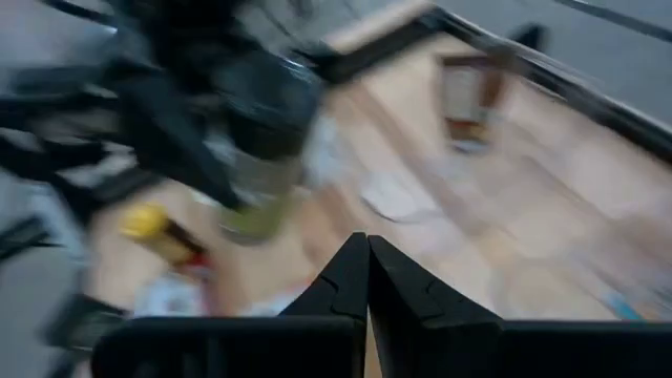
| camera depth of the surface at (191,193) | 569 mm. |
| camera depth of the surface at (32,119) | 172 mm. |
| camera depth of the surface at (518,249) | 364 mm. |
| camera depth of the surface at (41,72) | 161 mm. |
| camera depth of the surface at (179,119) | 167 mm. |
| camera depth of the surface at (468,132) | 435 mm. |
